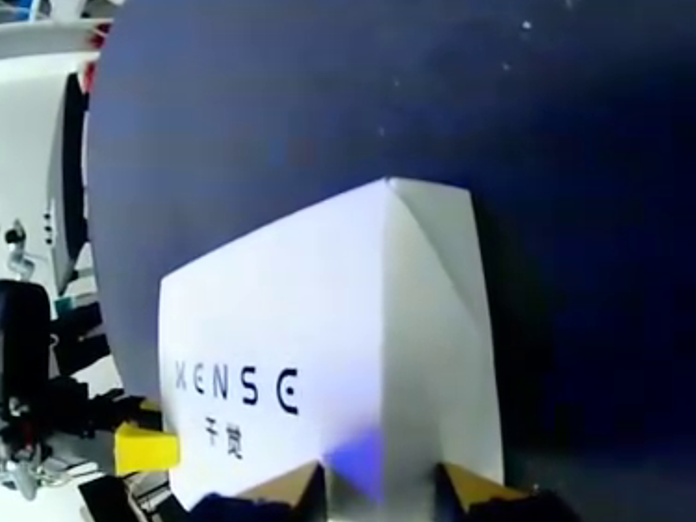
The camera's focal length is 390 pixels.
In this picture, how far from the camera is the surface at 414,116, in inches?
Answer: Roughly 5.7 inches
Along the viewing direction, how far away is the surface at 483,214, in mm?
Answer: Roughly 129 millimeters
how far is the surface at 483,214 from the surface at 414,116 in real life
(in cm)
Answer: Roughly 4.8 centimeters
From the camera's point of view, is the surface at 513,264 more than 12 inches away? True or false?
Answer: False
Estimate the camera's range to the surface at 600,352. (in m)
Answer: Roughly 0.103 meters
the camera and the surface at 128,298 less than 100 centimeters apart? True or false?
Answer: True
